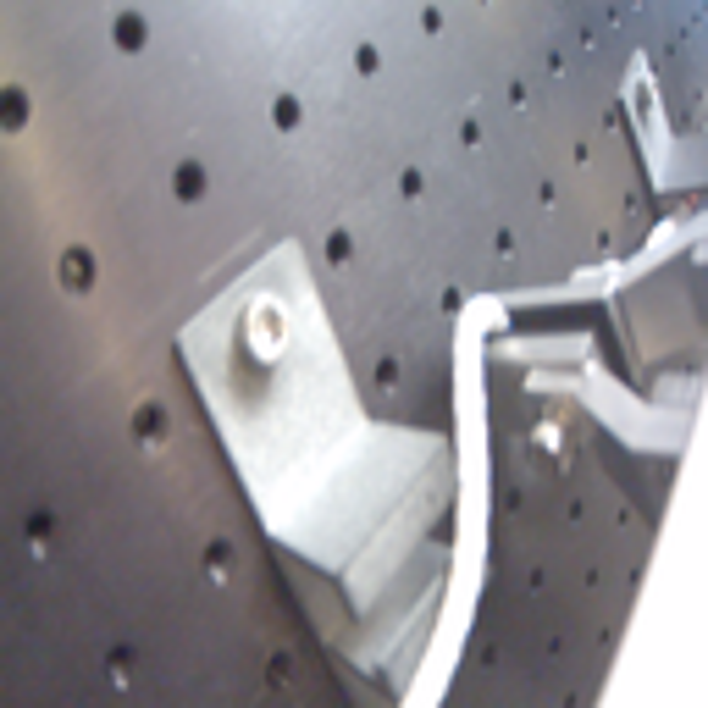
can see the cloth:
No
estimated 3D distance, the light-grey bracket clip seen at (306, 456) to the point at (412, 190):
2.2 inches
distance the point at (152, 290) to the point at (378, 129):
2.3 inches
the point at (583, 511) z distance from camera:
7.1 inches
